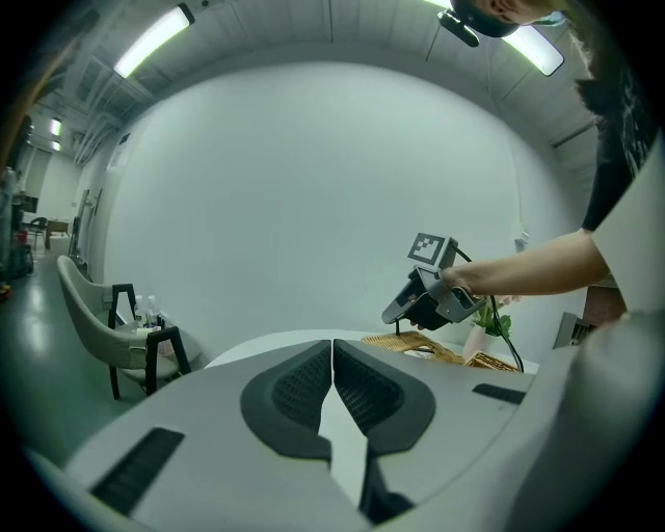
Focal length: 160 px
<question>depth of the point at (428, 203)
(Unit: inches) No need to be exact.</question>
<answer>Close to 22 inches.</answer>
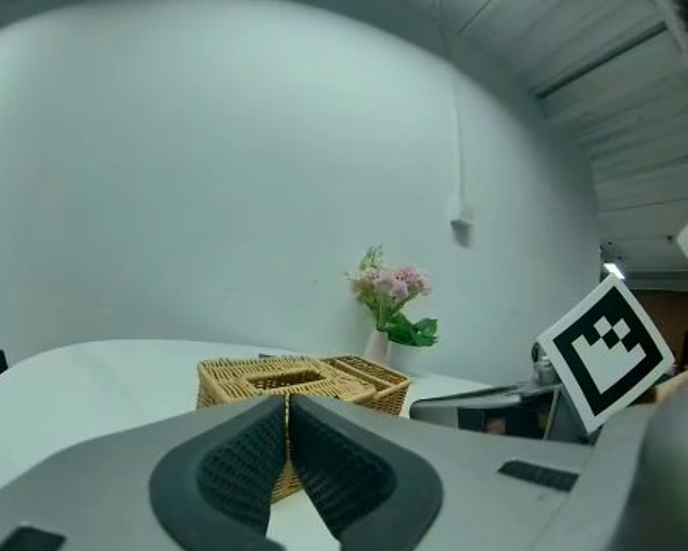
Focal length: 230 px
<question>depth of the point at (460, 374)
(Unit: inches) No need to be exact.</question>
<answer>Close to 39 inches.</answer>
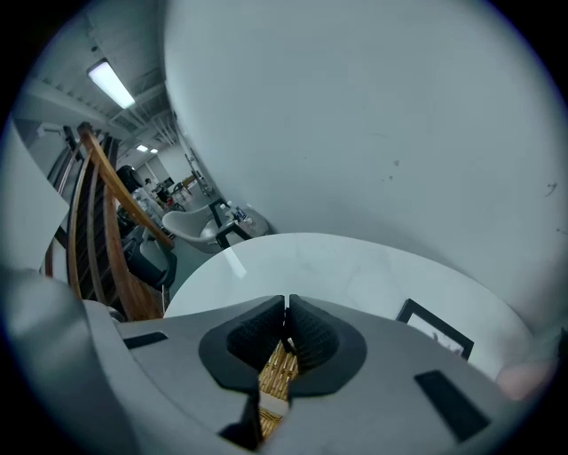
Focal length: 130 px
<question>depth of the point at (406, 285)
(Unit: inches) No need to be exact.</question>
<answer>Close to 7 inches.</answer>
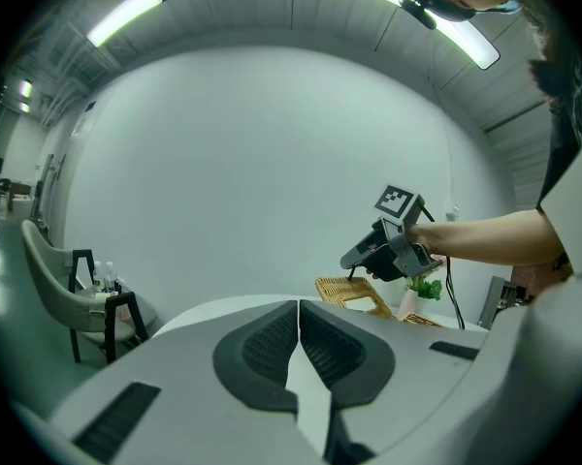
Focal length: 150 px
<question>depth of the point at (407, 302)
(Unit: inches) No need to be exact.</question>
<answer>Close to 18 inches.</answer>
